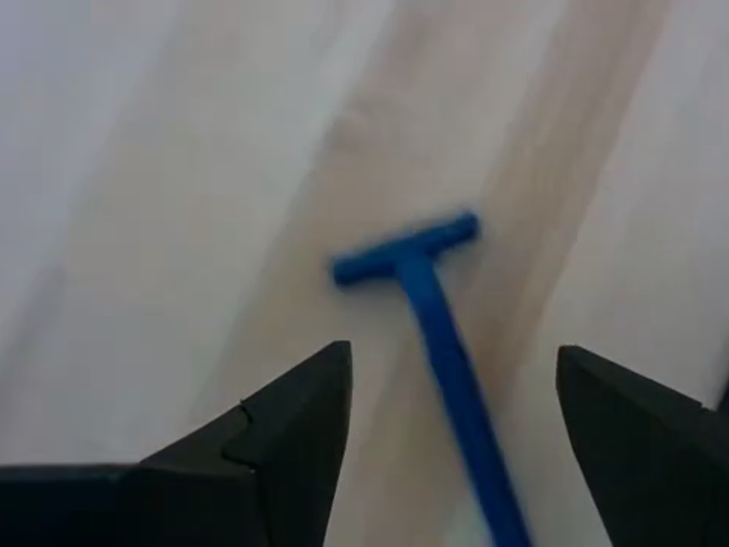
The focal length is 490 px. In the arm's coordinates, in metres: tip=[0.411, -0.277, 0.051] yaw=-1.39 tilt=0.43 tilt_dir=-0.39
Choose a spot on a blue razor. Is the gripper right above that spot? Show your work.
Blue razor: pixel (438, 327)
Where the gripper would land: (421, 346)
Error right in the picture ≈ 0.005 m
Error up in the picture ≈ 0.005 m
Picture right, in the arm's axes = (cos(yaw), sin(yaw)) = (cos(-1.39), sin(-1.39)) = (0.180, -0.984)
Picture up, in the arm's axes = (-sin(yaw), cos(yaw)) = (0.984, 0.180)
Move = error right × picture right + error up × picture up = 0.005 × (0.180, -0.984) + 0.005 × (0.984, 0.180) = (0.006, -0.004) m
Goal = tip + move = (0.411, -0.277) + (0.006, -0.004) = (0.417, -0.281) m
Distance to move = √(0.006² + (-0.004)²) = 0.007 m
Lined up (within 0.02 m)? 0.007 < 0.02, so yes
